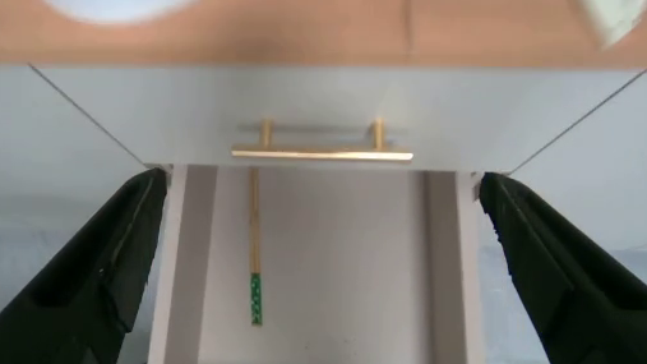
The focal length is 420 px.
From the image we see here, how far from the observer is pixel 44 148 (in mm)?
353

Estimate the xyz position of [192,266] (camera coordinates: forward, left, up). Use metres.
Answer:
(0.525, 0.169, -0.108)

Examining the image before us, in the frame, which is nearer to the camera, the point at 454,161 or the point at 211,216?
the point at 454,161

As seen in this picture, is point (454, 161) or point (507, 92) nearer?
point (507, 92)

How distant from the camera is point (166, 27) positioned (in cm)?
24.0

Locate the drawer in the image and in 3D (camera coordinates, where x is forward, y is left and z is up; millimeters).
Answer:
[350, 298], at (591, -37, -165)

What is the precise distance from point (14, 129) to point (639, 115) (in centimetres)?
48.3

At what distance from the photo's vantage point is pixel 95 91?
0.264 m

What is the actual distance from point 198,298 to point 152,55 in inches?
15.63

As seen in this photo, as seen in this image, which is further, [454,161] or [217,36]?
[454,161]

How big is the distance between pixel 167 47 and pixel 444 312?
0.446 metres

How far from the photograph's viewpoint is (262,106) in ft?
0.954

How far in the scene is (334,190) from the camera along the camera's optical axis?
63.7 cm

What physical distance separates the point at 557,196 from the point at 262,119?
0.406 m

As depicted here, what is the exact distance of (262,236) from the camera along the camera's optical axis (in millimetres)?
616

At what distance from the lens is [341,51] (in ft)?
0.786

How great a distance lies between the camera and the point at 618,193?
1.746ft

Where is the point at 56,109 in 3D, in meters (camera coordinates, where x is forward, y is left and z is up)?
(0.285, 0.190, 0.052)

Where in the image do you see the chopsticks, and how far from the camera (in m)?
[255,252], 0.607 m
